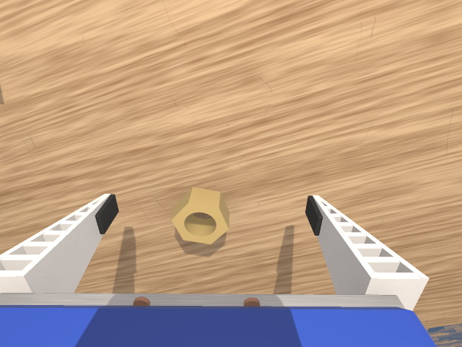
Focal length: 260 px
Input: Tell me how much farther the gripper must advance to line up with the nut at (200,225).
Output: 2.1 cm
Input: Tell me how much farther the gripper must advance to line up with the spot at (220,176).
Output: 2.6 cm
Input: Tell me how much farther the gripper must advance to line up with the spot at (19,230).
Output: 3.2 cm
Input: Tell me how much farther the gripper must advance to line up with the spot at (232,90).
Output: 2.2 cm
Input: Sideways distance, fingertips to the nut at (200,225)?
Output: 1.0 cm left
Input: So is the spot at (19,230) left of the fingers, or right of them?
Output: left
